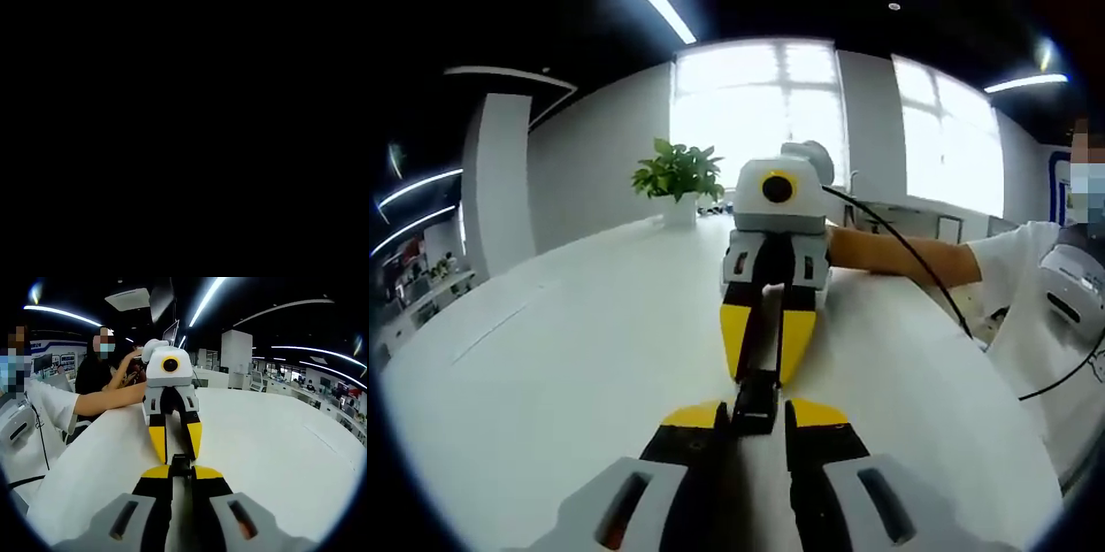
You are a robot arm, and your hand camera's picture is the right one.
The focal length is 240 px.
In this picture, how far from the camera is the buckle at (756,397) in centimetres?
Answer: 12.0
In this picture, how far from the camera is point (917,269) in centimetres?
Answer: 28.3
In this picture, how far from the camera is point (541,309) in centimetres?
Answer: 24.7
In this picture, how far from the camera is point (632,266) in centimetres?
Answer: 40.0
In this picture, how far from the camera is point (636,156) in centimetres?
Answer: 206.9
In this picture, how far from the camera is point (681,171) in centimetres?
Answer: 81.5
